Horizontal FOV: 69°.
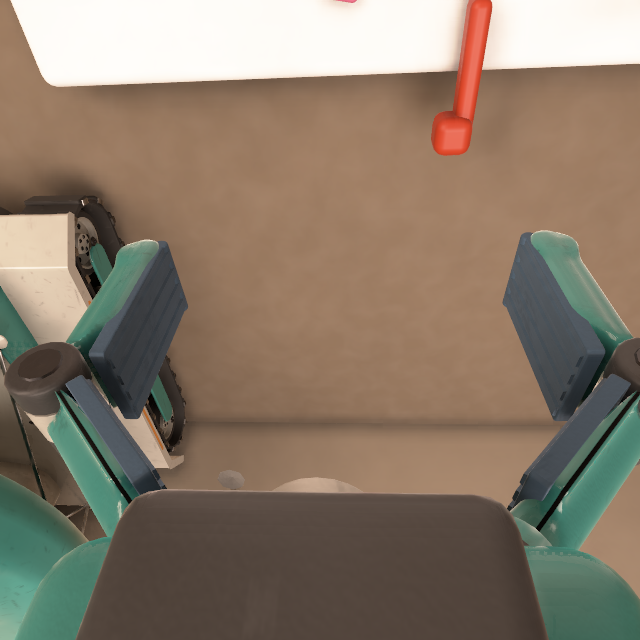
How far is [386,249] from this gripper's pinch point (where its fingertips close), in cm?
57.9

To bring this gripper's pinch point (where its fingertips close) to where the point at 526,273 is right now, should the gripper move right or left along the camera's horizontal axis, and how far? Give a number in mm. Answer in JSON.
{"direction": "right", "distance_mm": 48}

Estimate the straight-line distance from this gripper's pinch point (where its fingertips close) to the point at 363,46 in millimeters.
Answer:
422

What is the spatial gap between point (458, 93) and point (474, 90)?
1.6cm

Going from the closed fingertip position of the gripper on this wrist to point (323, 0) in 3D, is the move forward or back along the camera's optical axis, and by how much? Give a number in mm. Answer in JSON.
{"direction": "forward", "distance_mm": 306}

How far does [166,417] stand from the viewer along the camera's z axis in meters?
0.892

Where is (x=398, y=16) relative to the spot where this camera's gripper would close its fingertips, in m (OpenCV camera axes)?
(0.070, -0.278, 0.312)

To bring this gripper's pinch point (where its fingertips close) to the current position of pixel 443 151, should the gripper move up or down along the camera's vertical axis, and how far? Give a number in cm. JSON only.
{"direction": "up", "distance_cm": 16.3}

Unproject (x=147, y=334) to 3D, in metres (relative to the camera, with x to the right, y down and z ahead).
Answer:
(-0.044, 0.004, 0.117)

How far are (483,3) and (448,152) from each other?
13.1 centimetres

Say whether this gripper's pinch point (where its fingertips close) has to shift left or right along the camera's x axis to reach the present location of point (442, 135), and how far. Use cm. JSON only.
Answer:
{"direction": "right", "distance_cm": 12.0}

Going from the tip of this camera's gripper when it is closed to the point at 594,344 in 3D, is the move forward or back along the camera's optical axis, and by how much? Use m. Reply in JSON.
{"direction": "back", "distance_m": 0.043}

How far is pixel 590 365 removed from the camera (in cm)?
9.4

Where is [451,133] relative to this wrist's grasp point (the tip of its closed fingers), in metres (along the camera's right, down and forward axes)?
(0.129, -0.177, 0.340)

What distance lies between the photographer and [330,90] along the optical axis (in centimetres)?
55.2

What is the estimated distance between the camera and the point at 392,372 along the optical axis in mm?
886

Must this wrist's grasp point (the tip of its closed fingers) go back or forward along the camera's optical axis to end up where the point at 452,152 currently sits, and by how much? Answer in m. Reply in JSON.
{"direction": "forward", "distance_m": 0.355}

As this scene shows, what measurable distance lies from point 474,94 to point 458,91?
0.016 metres

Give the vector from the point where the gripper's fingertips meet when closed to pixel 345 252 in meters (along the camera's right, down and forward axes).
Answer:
(0.033, -0.088, 0.571)

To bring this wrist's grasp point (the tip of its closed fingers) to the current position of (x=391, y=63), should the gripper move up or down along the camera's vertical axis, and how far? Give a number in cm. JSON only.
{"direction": "up", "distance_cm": 24.8}
